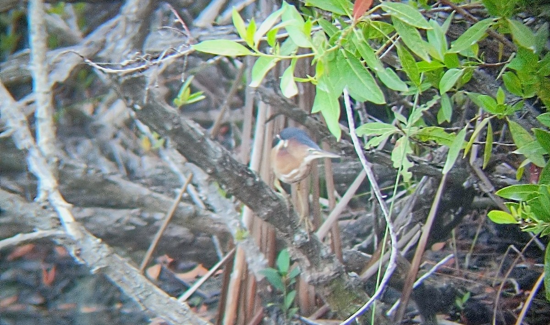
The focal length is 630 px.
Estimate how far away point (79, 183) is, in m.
1.380
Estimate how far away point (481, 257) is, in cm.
139.9
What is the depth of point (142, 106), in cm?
97.5
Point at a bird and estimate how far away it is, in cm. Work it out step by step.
Position in the image: (296, 162)
Edges: (292, 127), (308, 233)
Size in pixels = sqrt((308 - 292)^2 + (233 - 127)^2) = 107 px
Actual size ≈ 17.5 cm
Distance from the camera = focal length * actual size / size in pixels = 630 * 17.5 / 107 = 103.0 cm
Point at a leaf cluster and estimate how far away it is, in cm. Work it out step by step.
Position in the image: (283, 282)
Edges: (280, 251), (289, 317)
Size in pixels = sqrt((289 - 280)^2 + (317 - 251)^2) = 67 px
Actual size ≈ 11.8 cm
Distance from the camera = focal length * actual size / size in pixels = 630 * 11.8 / 67 = 111.0 cm
